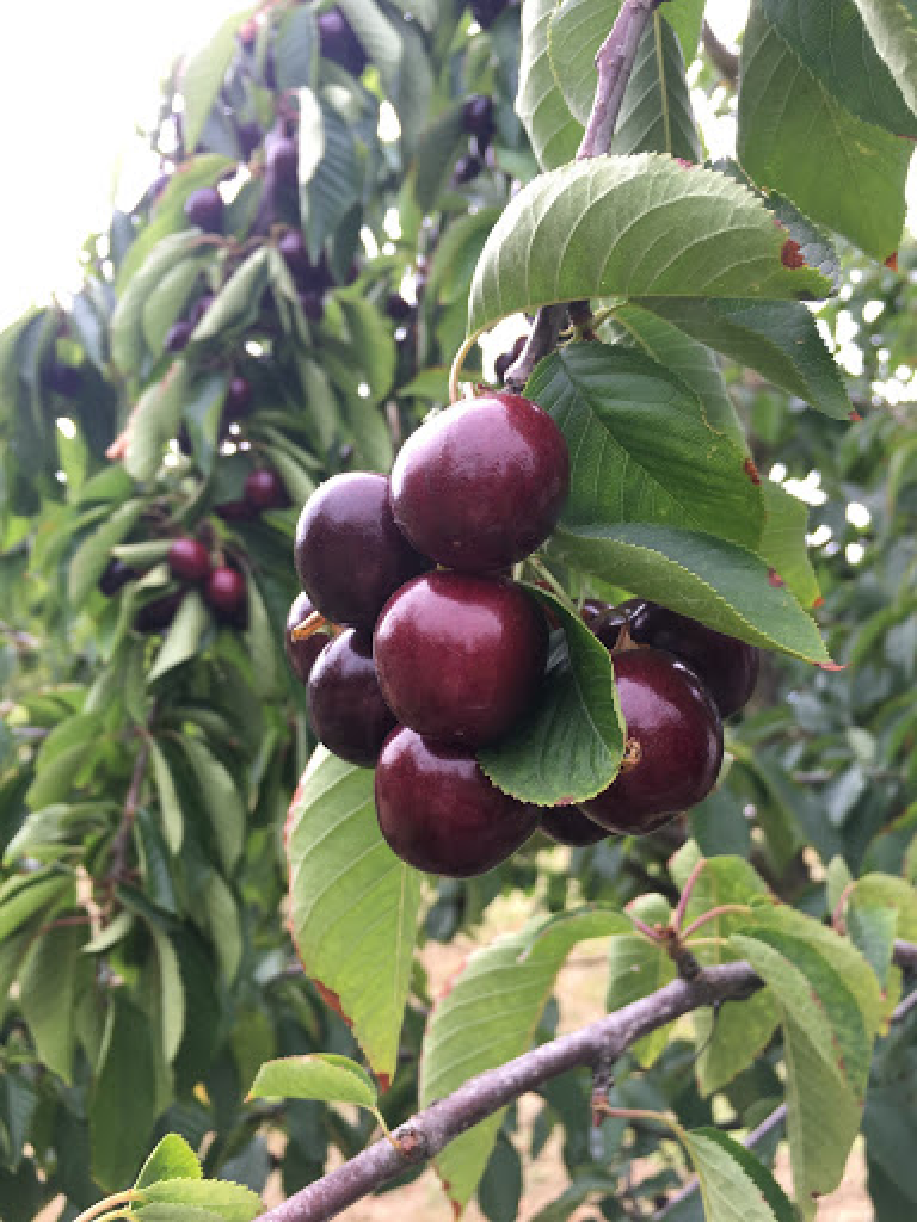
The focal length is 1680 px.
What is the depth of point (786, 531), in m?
0.317
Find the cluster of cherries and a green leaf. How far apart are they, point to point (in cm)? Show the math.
Cluster of cherries: at (483, 643), depth ≈ 25.0 cm
Green leaf: at (631, 239), depth ≈ 25.2 cm
Offset across the image ≈ 6.5 cm
Depth offset = 25.2 − 25.0 = 0.2 cm
Total distance = √(offset across the image² + depth offset²) = √(6.5² + 0.2²) = 6.5 cm
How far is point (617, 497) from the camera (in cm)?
28.3
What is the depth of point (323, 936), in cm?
32.2
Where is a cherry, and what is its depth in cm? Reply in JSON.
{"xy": [660, 743], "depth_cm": 26.1}
